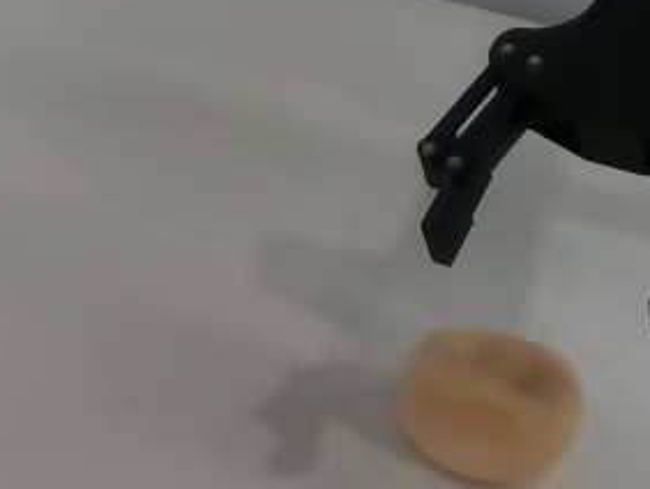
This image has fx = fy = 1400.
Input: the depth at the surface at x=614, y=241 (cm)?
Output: 68.3 cm
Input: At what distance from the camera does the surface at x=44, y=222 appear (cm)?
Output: 57.9 cm
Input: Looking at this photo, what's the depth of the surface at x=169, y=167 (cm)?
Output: 64.6 cm
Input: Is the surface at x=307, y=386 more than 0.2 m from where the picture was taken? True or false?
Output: True
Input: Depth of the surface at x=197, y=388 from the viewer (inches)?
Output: 19.9 in
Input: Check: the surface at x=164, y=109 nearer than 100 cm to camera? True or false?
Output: True
